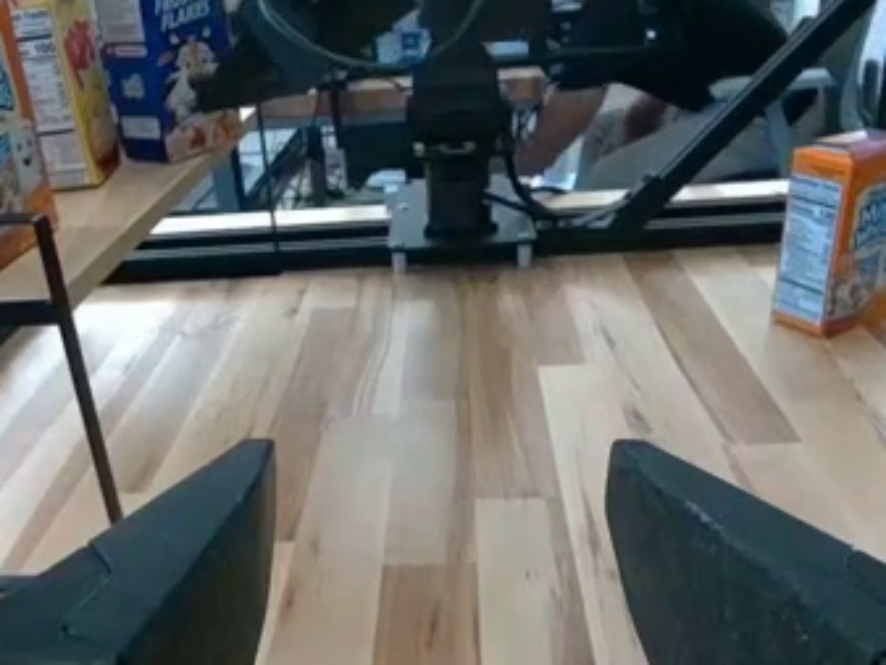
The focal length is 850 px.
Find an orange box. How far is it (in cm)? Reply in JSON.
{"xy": [853, 195], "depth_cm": 51.5}
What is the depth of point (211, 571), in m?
0.08
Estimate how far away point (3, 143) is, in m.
0.38
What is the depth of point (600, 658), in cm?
33.5
